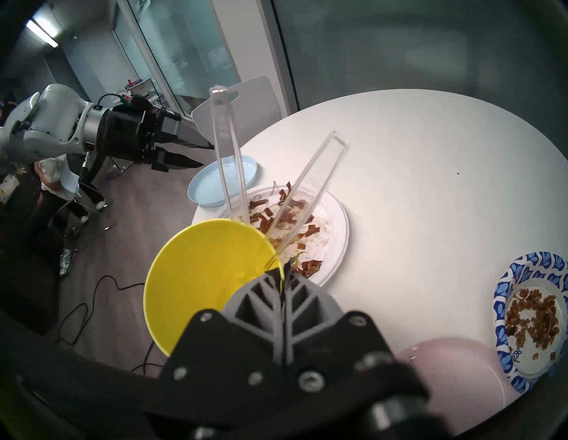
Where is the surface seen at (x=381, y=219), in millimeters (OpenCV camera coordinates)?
(164, 8, 343)

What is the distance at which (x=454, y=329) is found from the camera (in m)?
0.212

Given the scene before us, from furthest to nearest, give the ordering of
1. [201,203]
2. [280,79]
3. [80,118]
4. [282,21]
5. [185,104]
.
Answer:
[185,104], [280,79], [282,21], [201,203], [80,118]

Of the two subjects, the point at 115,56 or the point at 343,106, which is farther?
the point at 115,56

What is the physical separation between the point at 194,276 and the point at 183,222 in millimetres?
1732

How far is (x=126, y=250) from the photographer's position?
5.561 feet

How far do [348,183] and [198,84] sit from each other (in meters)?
2.704

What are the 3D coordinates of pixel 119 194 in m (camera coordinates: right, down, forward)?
(-2.019, -0.258, 2.478)

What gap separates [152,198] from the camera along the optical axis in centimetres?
214.3

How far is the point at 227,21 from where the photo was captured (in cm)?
113.4

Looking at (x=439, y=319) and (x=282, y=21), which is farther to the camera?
(x=282, y=21)

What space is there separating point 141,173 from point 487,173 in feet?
10.645

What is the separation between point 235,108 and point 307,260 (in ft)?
3.171

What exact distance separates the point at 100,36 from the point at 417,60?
6.367 meters

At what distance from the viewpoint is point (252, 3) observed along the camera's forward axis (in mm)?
902

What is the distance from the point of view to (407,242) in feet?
0.995

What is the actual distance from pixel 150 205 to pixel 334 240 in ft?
7.294

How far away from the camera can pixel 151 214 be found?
6.392 ft

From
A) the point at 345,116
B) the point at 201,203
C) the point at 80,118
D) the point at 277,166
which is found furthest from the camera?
the point at 345,116

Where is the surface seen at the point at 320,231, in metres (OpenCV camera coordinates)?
(0.066, 0.027, 0.357)

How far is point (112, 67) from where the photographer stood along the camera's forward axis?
4.023 m

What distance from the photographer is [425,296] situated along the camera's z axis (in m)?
0.248
